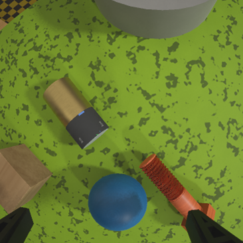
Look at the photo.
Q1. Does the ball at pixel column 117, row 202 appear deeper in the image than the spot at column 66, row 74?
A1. nope

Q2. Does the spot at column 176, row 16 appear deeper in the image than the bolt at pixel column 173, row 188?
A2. nope

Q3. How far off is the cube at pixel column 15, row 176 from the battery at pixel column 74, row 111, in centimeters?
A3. 6.6

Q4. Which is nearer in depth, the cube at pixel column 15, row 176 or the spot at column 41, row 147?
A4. cube at pixel column 15, row 176

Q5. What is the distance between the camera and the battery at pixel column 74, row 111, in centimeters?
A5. 13.5

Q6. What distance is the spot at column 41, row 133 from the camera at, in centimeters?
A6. 16.6

